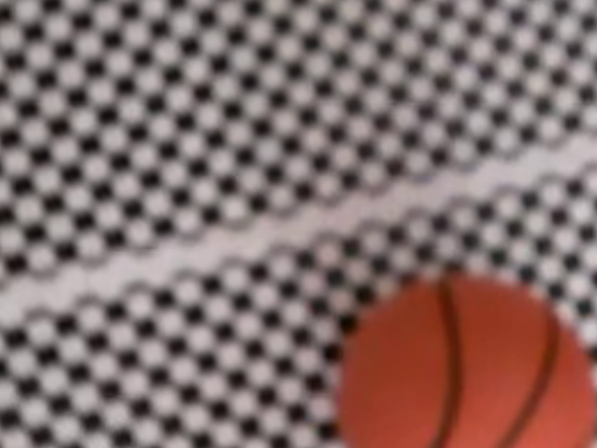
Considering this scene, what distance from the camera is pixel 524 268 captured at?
0.717ft

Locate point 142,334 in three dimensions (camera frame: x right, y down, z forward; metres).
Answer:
(-0.041, 0.029, 0.211)

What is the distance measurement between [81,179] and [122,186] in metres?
0.011

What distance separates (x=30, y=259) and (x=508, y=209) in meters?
0.127

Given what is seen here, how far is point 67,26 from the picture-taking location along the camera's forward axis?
204mm

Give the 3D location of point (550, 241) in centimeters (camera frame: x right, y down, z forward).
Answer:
(6.9, 0.5, 21.8)

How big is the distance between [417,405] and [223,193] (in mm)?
78

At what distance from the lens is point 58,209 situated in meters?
0.207

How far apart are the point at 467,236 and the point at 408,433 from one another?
6.9 centimetres

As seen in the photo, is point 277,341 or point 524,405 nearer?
point 524,405

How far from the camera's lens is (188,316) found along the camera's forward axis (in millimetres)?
212

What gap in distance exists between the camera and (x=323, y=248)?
0.210 metres

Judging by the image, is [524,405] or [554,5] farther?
[554,5]

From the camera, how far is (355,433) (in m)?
0.174

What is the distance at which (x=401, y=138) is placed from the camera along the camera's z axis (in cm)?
21.3

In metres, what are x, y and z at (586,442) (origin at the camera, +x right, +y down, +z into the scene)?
(0.060, 0.046, 0.166)

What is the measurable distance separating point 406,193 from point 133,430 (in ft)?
0.313

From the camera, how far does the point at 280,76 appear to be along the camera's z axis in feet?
0.686

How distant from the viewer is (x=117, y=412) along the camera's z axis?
0.208 m

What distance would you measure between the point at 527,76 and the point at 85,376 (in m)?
0.143

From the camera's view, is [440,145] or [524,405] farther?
[440,145]
